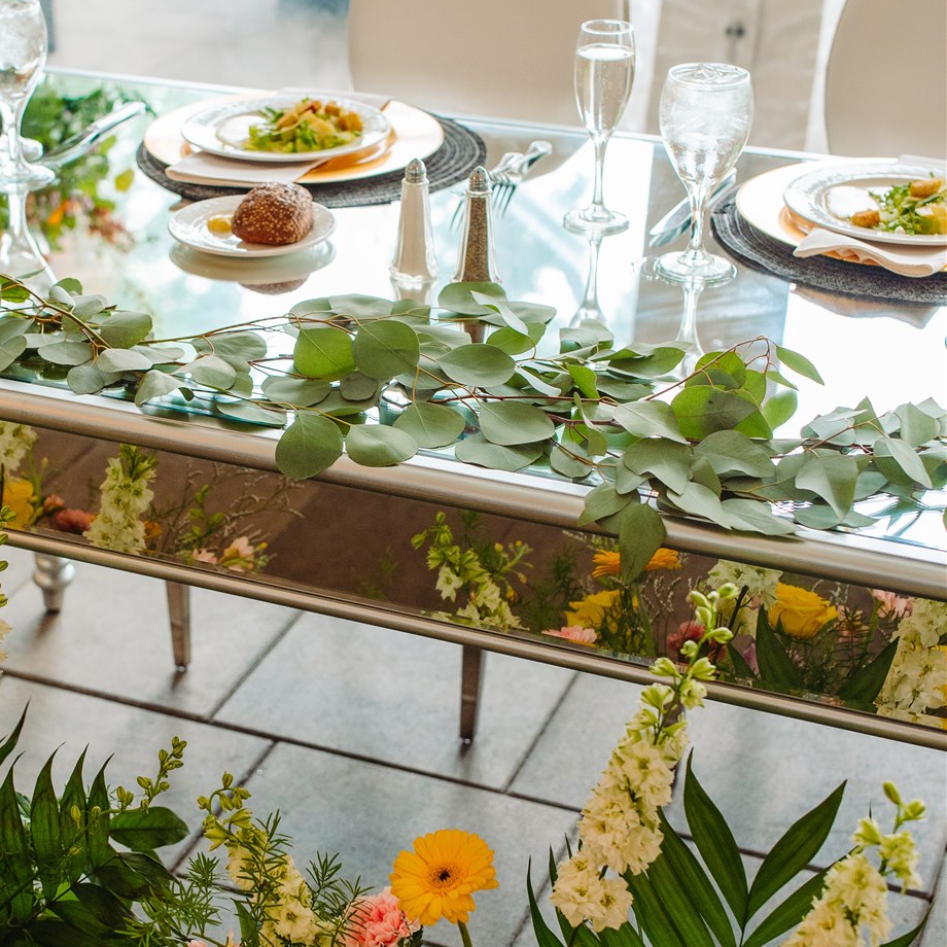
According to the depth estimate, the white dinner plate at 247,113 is 2.99 m from the camera.
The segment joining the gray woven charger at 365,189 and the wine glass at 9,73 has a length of 0.37 m.
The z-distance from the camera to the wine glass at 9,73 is 2.75 m.
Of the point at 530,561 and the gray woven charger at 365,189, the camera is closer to the point at 530,561.
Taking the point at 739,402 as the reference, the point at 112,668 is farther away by 1.31 m.
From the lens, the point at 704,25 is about 4.39 m away.
